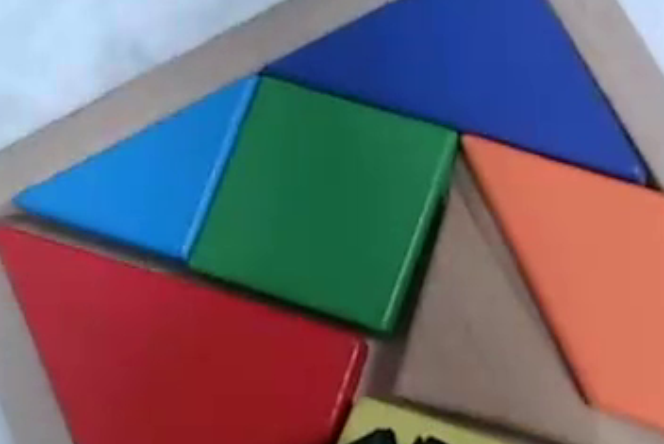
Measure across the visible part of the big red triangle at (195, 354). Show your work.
True size ≈ 4.3 cm
Endpoints: (61, 408), (299, 314)
Size in pixels = √((299 - 61)² + (408 - 314)²) = 256 px
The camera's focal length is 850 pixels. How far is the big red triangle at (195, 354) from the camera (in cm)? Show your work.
Distance from the camera = focal length × true size / size in pixels = 850 × 4.3 / 256 = 14.3 cm
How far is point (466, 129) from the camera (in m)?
0.143
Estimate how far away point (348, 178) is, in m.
0.144
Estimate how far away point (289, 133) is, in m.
0.147
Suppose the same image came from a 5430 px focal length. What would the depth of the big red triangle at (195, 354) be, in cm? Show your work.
Distance from the camera = focal length × true size / size in pixels = 5430 × 4.3 / 256 = 91.2 cm
